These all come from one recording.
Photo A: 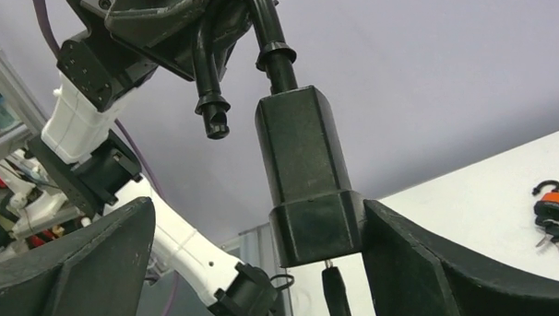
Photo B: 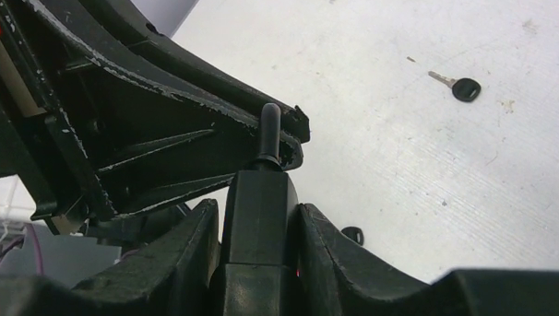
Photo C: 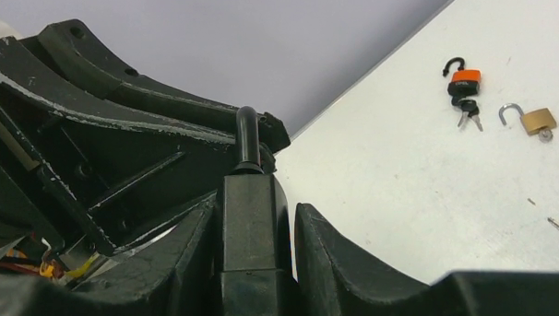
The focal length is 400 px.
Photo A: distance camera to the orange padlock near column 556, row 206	59.5cm
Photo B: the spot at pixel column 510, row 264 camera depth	40.7cm
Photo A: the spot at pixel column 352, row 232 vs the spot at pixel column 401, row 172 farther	the spot at pixel column 401, row 172
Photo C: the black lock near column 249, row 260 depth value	11.2cm
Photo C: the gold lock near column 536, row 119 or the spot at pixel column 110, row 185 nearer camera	the spot at pixel column 110, row 185
